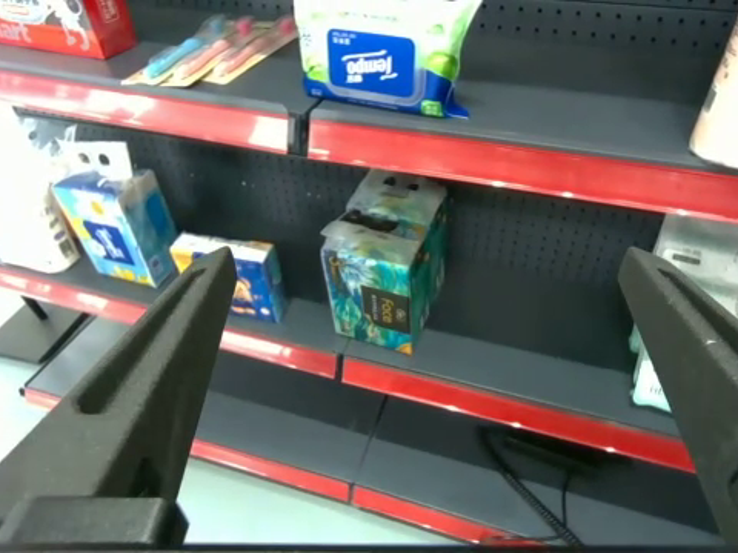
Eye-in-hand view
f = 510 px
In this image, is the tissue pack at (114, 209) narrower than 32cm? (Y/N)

Y

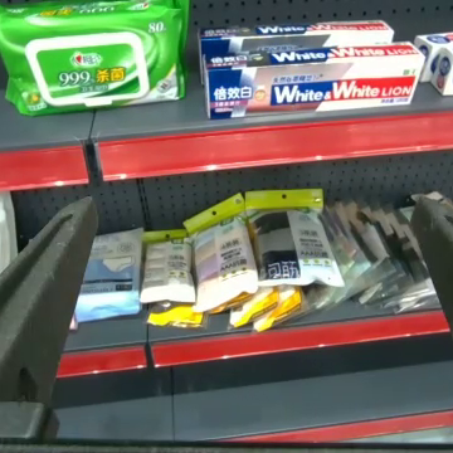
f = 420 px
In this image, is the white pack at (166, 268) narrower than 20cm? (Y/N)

Y

